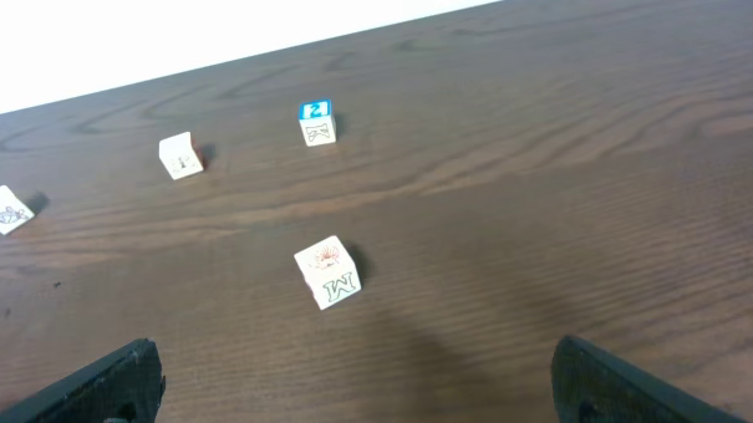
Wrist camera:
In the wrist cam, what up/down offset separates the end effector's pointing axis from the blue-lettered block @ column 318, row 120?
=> 0.3 cm up
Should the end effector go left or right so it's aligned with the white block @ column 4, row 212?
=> Left
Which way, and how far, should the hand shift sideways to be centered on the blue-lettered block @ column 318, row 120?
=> 3.3 cm to the left
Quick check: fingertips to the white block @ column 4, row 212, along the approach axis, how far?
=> 26.6 cm
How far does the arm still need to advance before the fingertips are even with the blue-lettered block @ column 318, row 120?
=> 30.4 cm
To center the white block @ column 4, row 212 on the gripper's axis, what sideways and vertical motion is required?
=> 32.3 cm to the left, then 7.4 cm down
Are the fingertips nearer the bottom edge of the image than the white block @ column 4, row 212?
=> Yes
